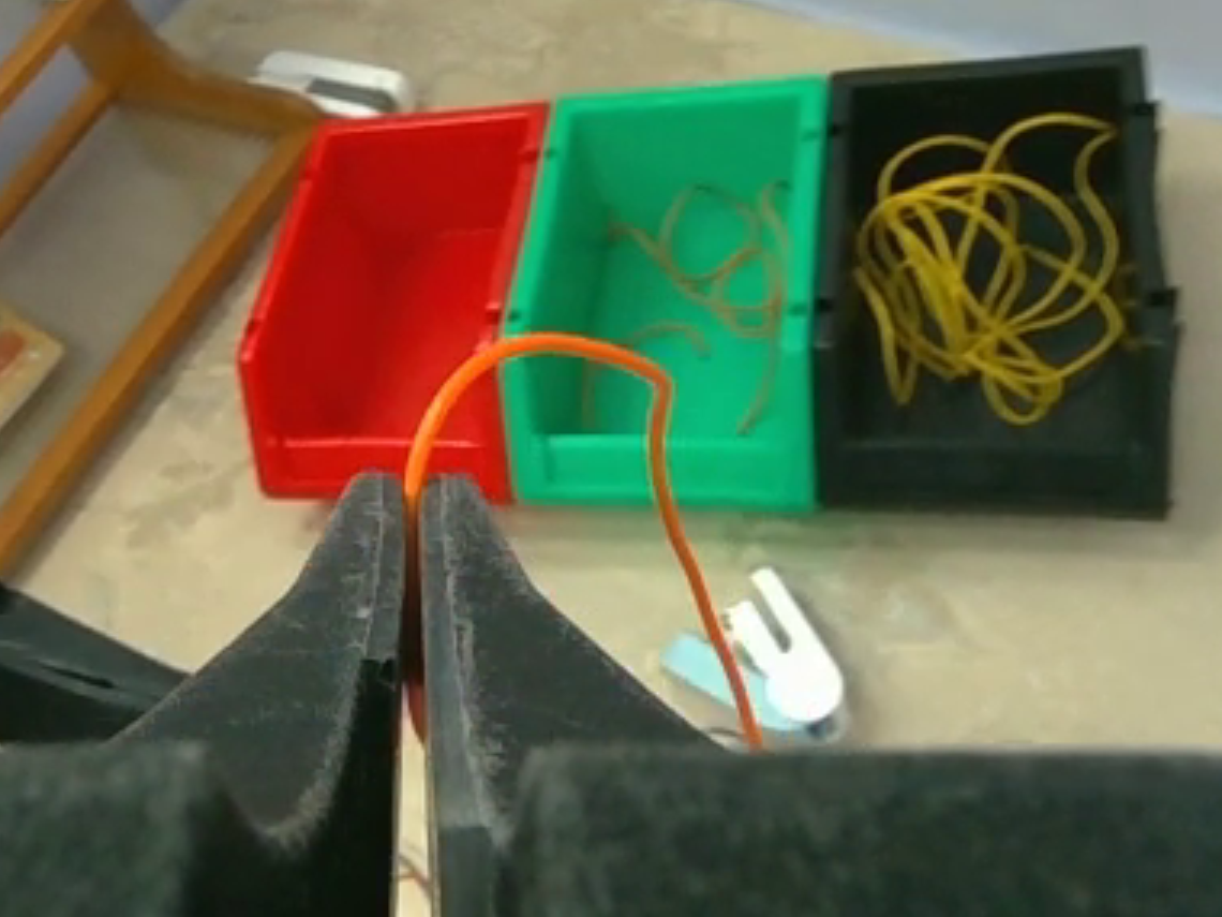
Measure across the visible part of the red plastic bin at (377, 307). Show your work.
Physical size ≈ 18.8 cm
Edge pixels: (313, 496), (449, 114)
Size in pixels = √((449 - 313)² + (496 - 114)²) = 405 px
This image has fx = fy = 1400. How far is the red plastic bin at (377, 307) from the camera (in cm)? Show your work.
Depth = focal length · physical size / size in pixels = 1400 · 18.8 / 405 = 65.0 cm
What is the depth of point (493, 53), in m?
0.793
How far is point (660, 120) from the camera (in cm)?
61.7
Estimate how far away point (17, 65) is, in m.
0.653
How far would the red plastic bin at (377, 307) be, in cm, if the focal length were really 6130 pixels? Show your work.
Depth = focal length · physical size / size in pixels = 6130 · 18.8 / 405 = 284.6 cm
